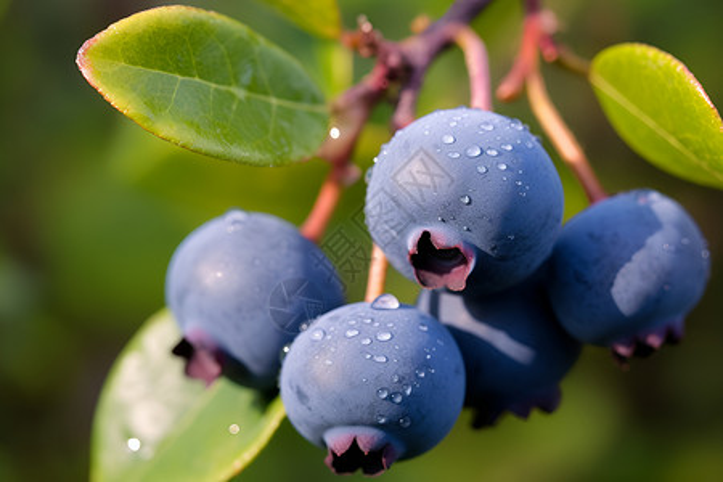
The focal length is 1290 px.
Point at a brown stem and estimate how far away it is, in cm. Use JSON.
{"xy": [561, 137], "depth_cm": 11.8}
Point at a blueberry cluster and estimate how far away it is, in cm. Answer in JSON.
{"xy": [466, 296], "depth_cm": 10.3}
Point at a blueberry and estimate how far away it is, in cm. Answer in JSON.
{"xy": [465, 201], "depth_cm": 9.2}
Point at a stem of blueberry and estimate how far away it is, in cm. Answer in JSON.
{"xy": [476, 68], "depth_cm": 11.2}
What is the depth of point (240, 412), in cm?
11.5
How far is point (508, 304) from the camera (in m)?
0.103
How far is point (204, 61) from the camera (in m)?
0.102
